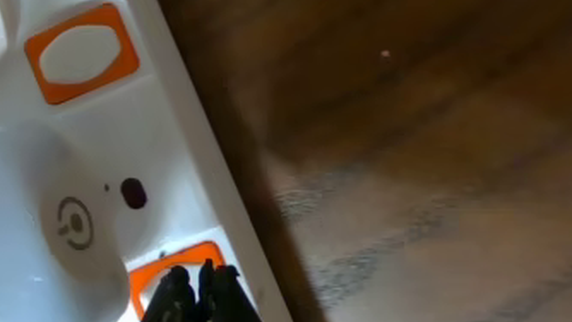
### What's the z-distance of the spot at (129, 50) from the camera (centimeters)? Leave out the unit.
11.3

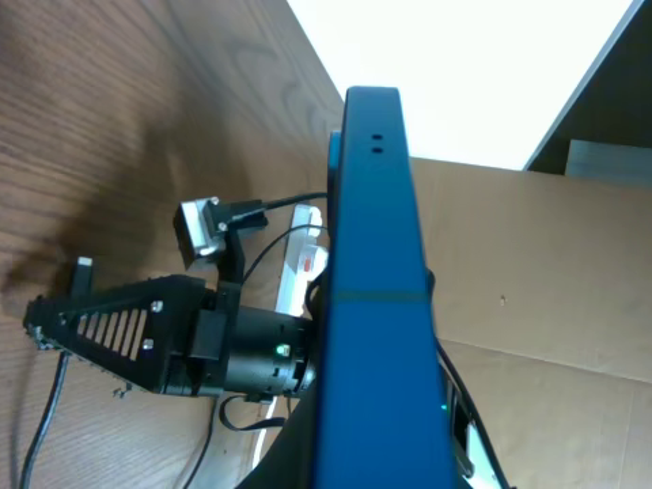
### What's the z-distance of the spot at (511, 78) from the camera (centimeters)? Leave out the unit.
58.9

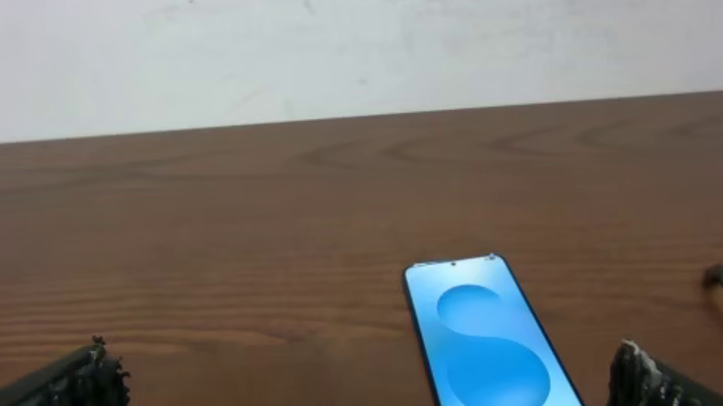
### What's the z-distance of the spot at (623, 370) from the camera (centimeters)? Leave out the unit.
9.0

